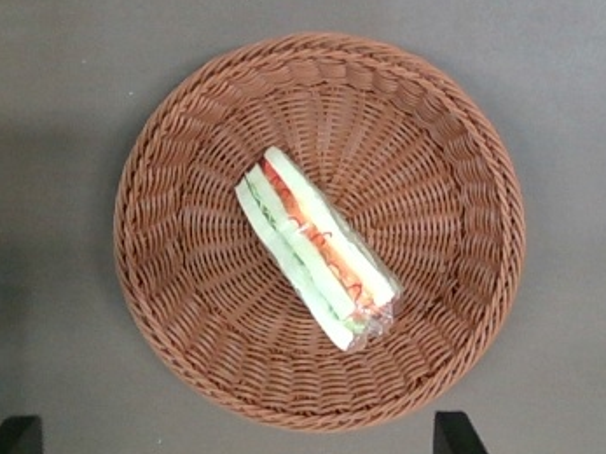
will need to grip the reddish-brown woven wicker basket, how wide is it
29.0 centimeters
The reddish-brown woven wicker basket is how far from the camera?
51.4 centimeters
